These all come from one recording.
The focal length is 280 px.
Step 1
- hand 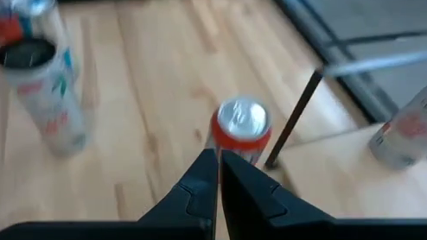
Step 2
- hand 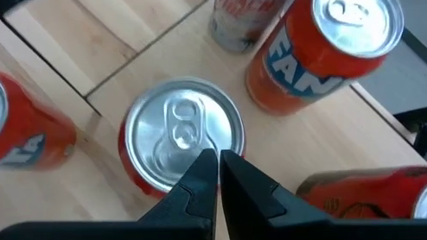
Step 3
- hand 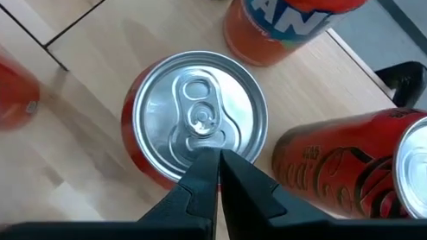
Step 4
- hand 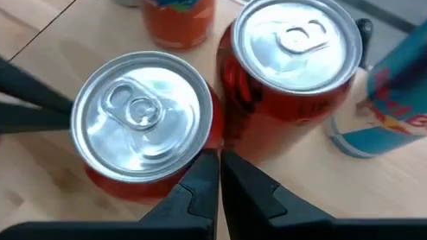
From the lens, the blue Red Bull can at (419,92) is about 5.7 in away.
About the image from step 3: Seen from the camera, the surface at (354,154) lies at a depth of 5.8 in.
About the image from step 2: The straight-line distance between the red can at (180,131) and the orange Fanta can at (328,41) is 3.7 in.
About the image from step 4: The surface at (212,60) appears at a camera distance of 10.1 in.
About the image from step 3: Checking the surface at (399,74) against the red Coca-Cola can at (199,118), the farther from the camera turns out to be the surface at (399,74).
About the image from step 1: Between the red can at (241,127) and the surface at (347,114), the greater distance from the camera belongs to the surface at (347,114).
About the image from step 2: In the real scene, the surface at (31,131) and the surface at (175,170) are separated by 4.9 in, point to point.
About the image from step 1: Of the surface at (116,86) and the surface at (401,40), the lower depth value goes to the surface at (116,86).
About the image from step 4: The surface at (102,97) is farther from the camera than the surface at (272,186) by 1.3 in.
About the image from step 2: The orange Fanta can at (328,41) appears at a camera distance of 6.0 in.
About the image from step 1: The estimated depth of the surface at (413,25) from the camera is 88.9 in.
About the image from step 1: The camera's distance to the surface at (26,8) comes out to 13.0 in.
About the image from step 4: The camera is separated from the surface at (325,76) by 4.5 in.
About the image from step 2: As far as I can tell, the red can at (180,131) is 4.9 in from the camera.
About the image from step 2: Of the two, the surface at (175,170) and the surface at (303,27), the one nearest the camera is the surface at (175,170).
